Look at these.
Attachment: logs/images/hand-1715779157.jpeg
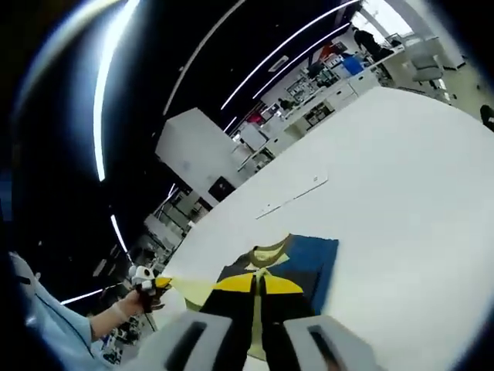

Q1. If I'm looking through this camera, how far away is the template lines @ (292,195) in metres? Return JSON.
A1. {"answer_m": 0.50}

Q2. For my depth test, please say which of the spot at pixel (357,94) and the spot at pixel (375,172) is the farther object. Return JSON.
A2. {"answer": "spot at pixel (357,94)"}

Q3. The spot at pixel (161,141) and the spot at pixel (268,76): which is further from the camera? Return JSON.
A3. {"answer": "spot at pixel (268,76)"}

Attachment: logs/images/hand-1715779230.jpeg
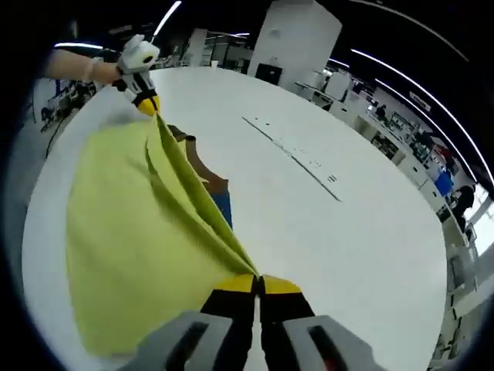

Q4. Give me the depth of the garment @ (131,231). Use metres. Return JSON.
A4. {"answer_m": 0.12}

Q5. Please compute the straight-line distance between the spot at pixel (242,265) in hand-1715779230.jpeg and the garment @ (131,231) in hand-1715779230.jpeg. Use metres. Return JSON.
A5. {"answer_m": 0.10}

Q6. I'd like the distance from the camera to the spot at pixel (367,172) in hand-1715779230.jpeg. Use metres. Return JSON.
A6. {"answer_m": 0.35}

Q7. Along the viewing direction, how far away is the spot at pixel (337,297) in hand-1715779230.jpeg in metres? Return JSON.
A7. {"answer_m": 0.13}

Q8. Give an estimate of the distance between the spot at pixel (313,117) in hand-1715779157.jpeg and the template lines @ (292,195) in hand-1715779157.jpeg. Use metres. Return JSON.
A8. {"answer_m": 4.43}

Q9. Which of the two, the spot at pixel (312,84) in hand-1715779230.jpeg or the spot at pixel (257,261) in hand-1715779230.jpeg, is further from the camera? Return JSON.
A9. {"answer": "spot at pixel (312,84) in hand-1715779230.jpeg"}

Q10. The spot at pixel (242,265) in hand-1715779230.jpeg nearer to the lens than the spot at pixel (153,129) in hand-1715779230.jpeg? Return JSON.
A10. {"answer": true}

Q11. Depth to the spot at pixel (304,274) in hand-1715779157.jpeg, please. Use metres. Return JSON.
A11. {"answer_m": 0.23}

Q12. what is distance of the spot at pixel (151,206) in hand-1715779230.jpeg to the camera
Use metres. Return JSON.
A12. {"answer_m": 0.15}

